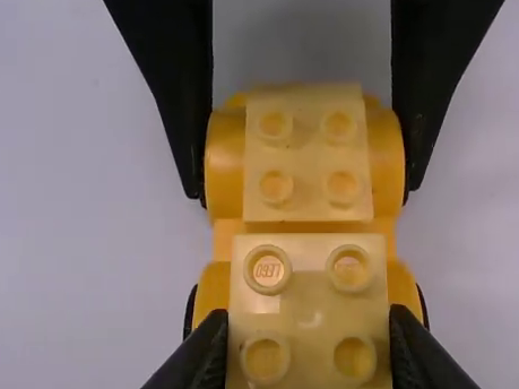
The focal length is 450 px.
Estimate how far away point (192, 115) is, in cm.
11.4
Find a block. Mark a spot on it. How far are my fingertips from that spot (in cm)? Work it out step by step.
Where the fingertips would meet: pixel (311, 332), depth ≈ 9.5 cm
Block: pixel (308, 373), depth ≈ 8.4 cm
Ahead = object depth − fingertip depth = 8.4 − 9.5 = -1.1 cm
Right of the fingertips ≈ -0.1 cm
Down from the fingertips ≈ 0.4 cm
Straight-line distance = √(ahead² + right² + down²) = √((-1.1)² + (-0.1)² + 0.4²) = 1.2 cm
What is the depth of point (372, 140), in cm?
11.7
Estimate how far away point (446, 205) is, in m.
0.150
